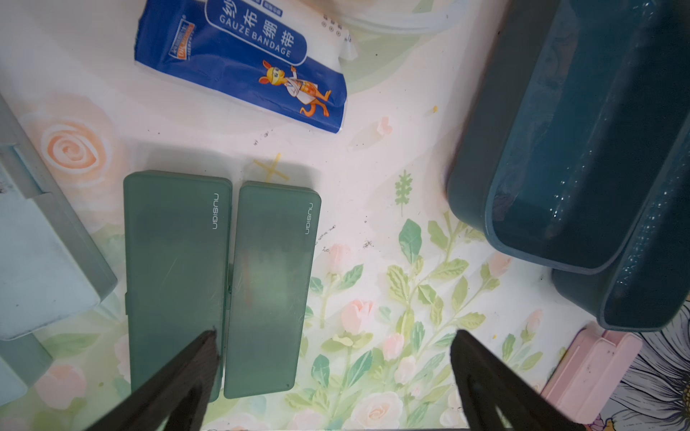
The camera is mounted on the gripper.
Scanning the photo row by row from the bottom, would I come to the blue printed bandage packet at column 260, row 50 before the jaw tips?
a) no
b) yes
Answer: a)
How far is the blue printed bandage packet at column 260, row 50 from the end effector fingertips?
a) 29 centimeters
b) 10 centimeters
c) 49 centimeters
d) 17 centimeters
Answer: d)
